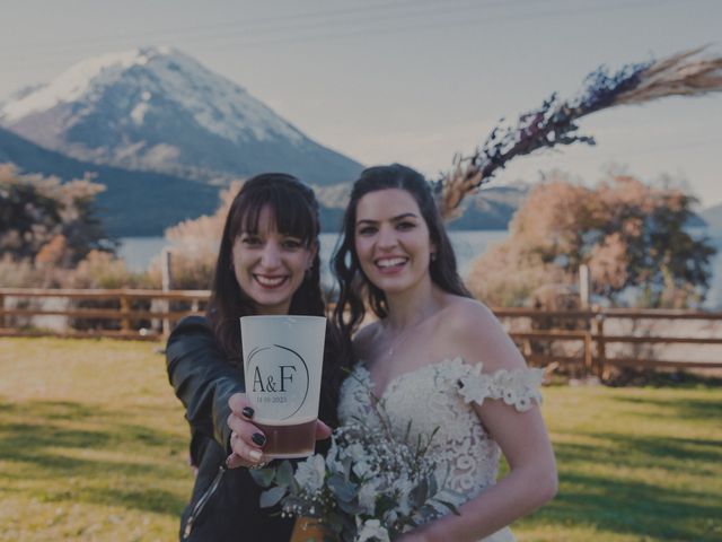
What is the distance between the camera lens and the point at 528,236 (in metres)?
16.3

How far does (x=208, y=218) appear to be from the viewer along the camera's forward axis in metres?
19.6

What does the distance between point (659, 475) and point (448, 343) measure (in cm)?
559

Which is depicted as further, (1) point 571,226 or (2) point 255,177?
(1) point 571,226

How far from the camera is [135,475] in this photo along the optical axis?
6.85 meters

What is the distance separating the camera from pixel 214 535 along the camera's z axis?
213cm

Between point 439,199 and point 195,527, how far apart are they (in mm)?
1709

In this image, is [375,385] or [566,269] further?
[566,269]

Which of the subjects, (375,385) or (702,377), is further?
(702,377)

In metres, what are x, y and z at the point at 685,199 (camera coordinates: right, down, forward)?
(7.57, -1.67, 17.42)

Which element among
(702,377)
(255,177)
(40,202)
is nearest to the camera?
(255,177)

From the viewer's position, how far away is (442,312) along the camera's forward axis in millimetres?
2549

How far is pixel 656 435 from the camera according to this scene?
28.3 ft

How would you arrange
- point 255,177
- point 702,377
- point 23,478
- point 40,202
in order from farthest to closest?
point 40,202, point 702,377, point 23,478, point 255,177

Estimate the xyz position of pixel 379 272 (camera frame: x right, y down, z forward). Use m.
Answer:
(0.06, 0.01, 2.57)

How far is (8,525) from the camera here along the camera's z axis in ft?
18.4

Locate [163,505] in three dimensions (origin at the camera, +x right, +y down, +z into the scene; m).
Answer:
(-1.62, 1.91, 6.10)

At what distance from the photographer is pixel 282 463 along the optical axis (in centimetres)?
158

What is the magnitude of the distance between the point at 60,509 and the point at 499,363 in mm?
4860

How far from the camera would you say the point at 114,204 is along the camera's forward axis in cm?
7288

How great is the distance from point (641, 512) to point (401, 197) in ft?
15.4

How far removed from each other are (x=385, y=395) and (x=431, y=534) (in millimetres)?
673

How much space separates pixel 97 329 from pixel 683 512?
13286mm
